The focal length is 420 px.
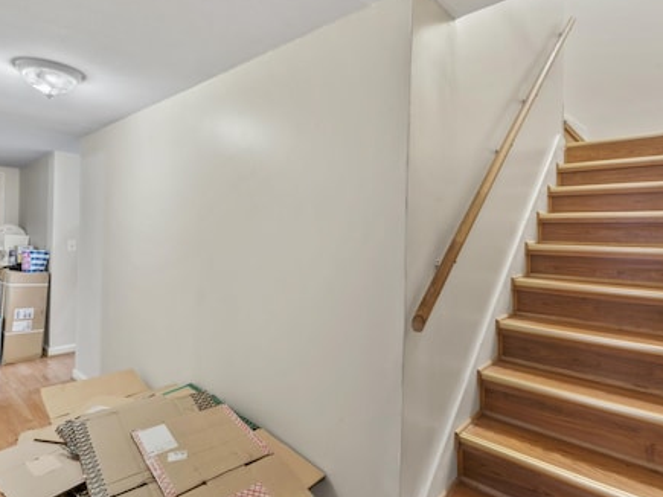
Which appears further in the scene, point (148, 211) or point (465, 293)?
point (148, 211)

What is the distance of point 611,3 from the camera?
3454mm

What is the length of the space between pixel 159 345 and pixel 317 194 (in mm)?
1617

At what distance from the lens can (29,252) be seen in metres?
4.47

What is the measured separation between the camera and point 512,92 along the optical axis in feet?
7.17

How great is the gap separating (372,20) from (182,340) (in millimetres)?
1954

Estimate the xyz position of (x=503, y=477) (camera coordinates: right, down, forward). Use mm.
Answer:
(677, 896, 1680)

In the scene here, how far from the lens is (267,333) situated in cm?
193

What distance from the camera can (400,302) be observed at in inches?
56.5

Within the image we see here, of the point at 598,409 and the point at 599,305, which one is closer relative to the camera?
the point at 598,409

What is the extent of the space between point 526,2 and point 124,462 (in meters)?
3.01

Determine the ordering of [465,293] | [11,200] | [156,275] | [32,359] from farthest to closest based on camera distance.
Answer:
[11,200] > [32,359] > [156,275] > [465,293]

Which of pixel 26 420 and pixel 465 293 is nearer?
pixel 465 293

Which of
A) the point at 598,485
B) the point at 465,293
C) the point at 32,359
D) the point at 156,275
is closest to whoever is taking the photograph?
the point at 598,485

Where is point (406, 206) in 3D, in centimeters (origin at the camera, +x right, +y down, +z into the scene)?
(25, -14, 141)

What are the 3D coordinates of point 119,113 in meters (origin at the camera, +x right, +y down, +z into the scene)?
(-1.49, -0.96, 2.92)

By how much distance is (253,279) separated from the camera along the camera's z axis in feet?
6.56

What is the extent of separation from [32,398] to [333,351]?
3.03 meters

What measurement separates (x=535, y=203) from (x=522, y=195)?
24 cm

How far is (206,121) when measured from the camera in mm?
2274

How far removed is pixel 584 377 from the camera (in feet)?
6.14

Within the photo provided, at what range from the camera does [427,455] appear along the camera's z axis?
1.60 meters

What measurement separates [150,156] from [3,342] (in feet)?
9.80
